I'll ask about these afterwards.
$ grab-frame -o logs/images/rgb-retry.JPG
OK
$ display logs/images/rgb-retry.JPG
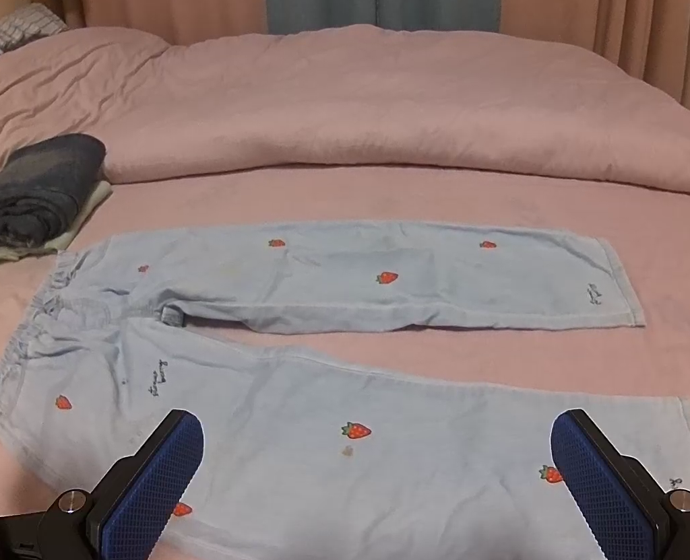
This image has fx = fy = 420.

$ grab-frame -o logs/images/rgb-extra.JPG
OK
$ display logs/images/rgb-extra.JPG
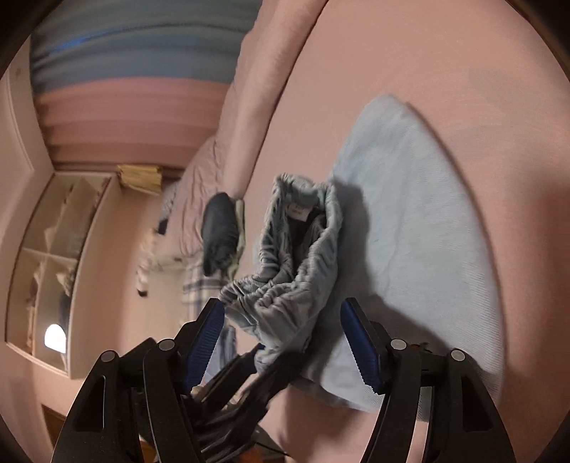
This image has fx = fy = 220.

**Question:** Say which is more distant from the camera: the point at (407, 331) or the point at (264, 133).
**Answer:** The point at (264, 133).

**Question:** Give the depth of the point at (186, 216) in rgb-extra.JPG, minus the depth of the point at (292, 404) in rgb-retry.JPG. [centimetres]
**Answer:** 65.0 centimeters.

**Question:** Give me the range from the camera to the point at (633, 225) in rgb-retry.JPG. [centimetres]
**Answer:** About 34.5 centimeters.

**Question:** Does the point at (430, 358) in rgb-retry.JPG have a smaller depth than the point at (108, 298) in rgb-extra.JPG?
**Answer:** Yes.

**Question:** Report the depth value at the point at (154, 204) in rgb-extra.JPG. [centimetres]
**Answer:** About 130.9 centimeters.

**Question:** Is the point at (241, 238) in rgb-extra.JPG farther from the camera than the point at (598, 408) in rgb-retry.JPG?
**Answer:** Yes.

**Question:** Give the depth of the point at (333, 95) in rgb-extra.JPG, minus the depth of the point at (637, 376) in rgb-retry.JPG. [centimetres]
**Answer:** -3.8 centimeters.

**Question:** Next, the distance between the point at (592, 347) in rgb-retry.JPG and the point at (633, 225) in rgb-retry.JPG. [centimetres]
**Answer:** About 19.6 centimeters.

